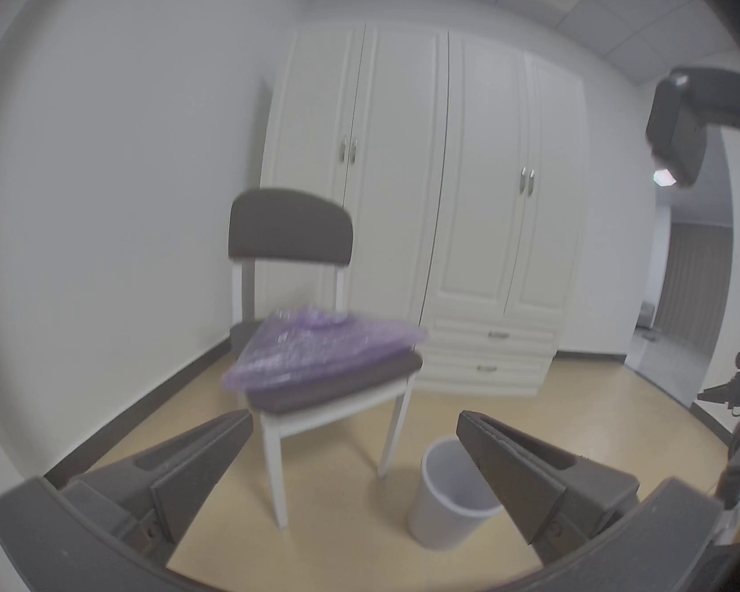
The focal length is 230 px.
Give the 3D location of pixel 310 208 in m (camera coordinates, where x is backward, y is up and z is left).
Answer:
(-0.643, 0.259, 0.173)

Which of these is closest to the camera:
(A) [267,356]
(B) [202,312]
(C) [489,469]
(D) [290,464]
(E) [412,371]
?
(C) [489,469]

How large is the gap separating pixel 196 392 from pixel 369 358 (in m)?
0.88

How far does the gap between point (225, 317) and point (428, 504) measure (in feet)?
4.03

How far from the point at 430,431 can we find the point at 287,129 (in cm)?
142.3

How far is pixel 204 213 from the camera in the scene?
86.2 cm

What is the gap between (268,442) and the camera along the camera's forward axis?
0.32 meters

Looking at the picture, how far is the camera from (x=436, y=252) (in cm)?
96.3

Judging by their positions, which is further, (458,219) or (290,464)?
(458,219)

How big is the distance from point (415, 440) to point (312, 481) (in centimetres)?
41.4

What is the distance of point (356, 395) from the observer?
42.3cm

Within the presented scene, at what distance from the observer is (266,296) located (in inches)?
40.62

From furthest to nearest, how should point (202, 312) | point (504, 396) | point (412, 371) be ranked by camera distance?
1. point (504, 396)
2. point (202, 312)
3. point (412, 371)

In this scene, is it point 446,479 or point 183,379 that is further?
point 183,379

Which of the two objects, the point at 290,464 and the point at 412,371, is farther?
the point at 290,464

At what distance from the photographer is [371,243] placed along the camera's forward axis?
37.97 inches

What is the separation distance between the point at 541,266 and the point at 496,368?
54.6cm

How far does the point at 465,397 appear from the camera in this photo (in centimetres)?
108.7

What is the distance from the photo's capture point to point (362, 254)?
3.202 feet

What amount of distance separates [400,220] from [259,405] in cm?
85.1

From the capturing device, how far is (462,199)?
0.91 m

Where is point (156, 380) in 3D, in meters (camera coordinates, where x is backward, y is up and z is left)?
(-0.647, -0.329, 0.825)

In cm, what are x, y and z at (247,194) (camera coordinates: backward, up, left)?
(-52.8, 27.0, 31.8)
